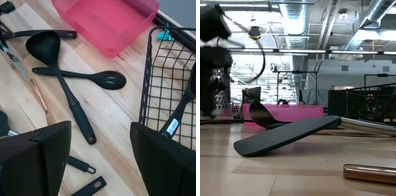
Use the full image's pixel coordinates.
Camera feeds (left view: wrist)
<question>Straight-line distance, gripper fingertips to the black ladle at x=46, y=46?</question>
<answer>It measures 43.1cm.</answer>
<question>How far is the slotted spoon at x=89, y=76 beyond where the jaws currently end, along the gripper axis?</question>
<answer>Approx. 36.9cm.</answer>
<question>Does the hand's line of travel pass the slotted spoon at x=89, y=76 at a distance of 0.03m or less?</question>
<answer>no</answer>
